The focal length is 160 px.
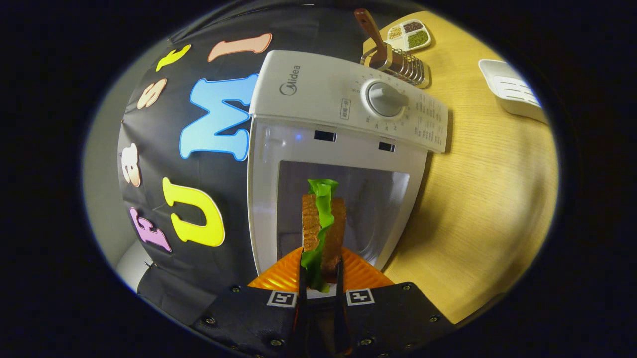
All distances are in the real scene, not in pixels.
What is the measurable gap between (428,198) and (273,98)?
265mm

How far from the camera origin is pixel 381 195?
26.6 centimetres

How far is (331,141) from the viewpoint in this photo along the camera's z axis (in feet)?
0.526

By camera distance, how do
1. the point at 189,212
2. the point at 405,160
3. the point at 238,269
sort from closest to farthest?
1. the point at 405,160
2. the point at 189,212
3. the point at 238,269

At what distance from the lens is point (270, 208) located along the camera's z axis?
6.49 inches

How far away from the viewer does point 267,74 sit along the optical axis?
0.097 meters

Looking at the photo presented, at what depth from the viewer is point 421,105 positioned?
135 mm

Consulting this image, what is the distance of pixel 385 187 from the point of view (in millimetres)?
255

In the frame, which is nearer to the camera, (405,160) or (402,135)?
(402,135)

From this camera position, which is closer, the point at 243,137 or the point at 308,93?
the point at 308,93

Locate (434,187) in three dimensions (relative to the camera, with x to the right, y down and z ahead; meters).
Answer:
(0.184, 0.010, 0.207)

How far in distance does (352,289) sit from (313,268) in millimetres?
40

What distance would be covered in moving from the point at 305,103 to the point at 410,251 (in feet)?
1.016

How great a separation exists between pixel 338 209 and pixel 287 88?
0.118 metres

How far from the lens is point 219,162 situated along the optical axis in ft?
1.523

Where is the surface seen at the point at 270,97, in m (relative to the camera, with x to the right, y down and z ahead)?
(-0.038, -0.075, 0.105)

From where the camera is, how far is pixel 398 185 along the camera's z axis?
227 millimetres

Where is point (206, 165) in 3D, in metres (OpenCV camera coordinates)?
(-0.395, -0.066, 0.453)

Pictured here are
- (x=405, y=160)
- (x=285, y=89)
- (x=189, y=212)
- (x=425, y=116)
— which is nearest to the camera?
(x=285, y=89)

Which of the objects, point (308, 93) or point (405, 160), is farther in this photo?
point (405, 160)

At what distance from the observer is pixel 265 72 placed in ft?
0.314

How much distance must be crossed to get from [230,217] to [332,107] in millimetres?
549

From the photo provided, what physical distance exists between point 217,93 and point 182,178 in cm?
37.6
